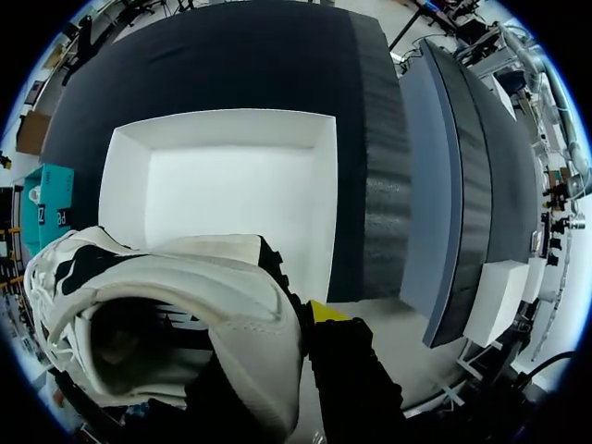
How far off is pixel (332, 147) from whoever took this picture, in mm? Approximately 235mm.
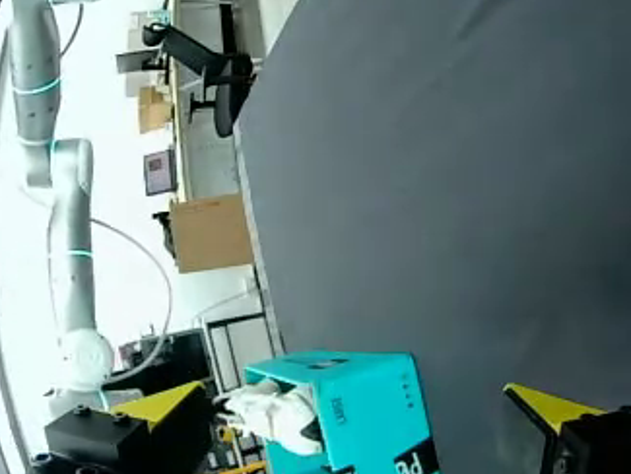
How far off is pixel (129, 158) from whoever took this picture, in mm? Approximately 3243mm.
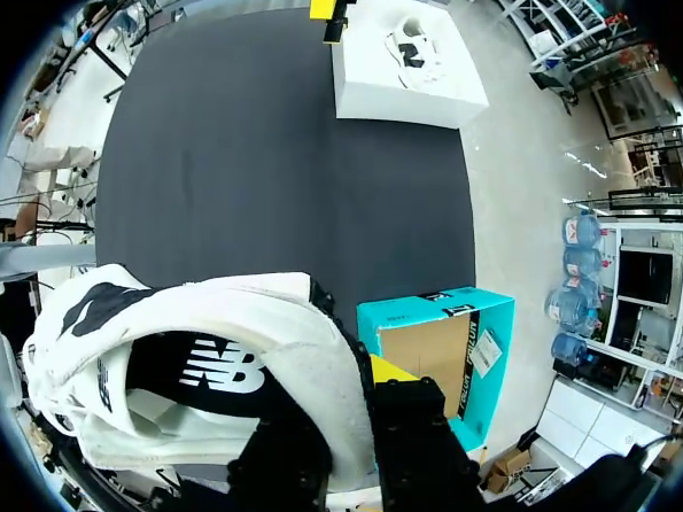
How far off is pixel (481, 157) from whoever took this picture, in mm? Approximately 1369mm.
